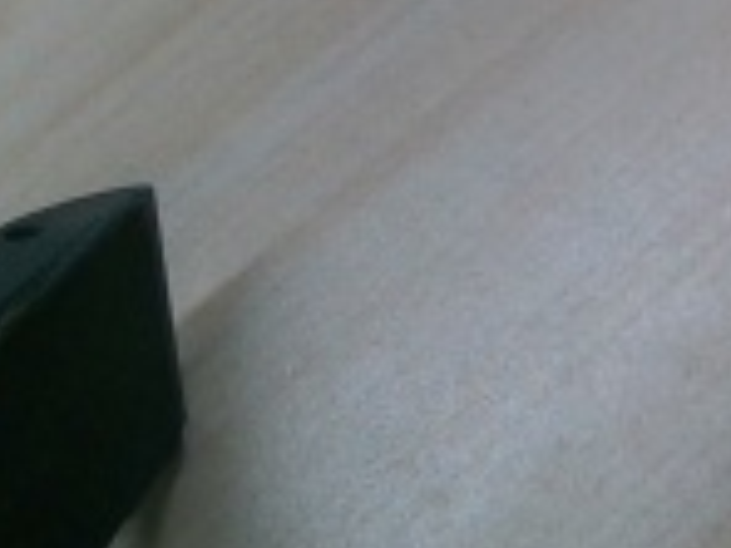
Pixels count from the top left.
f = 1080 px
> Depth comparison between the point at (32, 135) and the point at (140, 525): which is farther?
the point at (32, 135)
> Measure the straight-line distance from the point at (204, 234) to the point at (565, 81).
1.8 inches
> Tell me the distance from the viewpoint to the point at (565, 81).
4.9 inches
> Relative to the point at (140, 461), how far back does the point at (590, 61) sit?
1.2 inches
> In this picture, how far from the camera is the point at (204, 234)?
5.0 inches
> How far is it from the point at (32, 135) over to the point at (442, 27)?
1.9 inches
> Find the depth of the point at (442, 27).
5.1 inches
